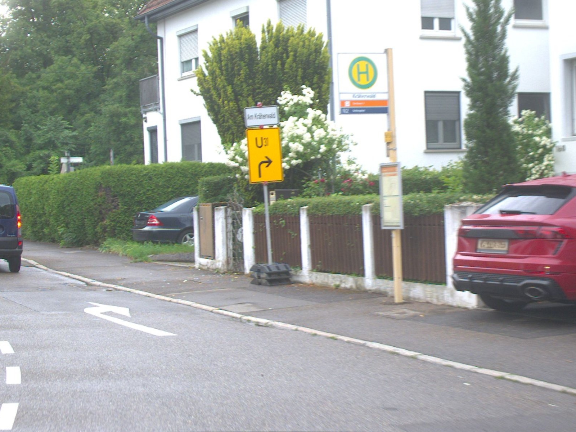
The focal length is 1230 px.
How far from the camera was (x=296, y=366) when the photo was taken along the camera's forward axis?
1139 centimetres

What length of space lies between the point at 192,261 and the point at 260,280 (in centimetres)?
709

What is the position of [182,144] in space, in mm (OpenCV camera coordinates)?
(-3497, -2338, 40722)

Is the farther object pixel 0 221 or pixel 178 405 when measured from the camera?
pixel 0 221

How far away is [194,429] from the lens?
26.9 feet

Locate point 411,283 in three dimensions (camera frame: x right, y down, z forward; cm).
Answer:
(167, 91, 1670)

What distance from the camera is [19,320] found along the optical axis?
15451mm

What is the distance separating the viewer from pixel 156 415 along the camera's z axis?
881 centimetres

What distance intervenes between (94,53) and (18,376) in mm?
69301

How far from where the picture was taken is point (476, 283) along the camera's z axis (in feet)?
46.4

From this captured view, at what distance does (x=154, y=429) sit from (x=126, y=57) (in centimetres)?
6907

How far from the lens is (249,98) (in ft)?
77.7

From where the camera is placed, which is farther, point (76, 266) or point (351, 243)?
point (76, 266)

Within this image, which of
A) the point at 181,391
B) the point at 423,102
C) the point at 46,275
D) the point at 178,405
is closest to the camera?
the point at 178,405

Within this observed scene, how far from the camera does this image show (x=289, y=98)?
23624mm

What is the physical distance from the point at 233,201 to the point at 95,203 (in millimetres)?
8186

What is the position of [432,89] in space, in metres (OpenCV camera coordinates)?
(3.69, -3.19, 31.52)

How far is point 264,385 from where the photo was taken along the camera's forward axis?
10156 mm

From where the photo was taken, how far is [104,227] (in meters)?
31.9

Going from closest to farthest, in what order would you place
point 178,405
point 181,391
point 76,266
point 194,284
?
1. point 178,405
2. point 181,391
3. point 194,284
4. point 76,266

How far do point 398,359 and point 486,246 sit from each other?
247 cm

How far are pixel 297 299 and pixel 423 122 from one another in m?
14.1
